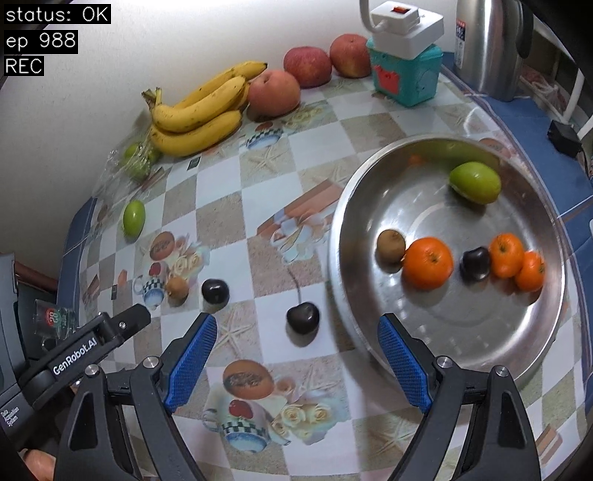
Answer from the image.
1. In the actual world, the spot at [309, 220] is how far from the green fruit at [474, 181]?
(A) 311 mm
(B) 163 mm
B
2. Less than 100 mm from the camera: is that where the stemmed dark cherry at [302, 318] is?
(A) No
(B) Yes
A
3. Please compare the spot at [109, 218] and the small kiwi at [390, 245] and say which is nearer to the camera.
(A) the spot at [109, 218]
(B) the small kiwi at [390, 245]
B
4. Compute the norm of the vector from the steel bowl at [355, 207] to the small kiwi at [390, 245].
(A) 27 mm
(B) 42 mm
B
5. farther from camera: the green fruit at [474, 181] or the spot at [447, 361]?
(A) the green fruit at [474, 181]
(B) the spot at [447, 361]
A
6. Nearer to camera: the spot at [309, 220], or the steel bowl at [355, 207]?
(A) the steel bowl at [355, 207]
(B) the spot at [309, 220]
A
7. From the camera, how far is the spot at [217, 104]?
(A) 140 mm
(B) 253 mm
B
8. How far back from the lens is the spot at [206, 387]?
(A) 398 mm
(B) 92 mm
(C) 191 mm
C
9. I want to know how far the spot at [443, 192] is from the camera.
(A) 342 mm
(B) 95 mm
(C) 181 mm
C
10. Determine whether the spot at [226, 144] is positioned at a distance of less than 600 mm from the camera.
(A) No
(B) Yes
B
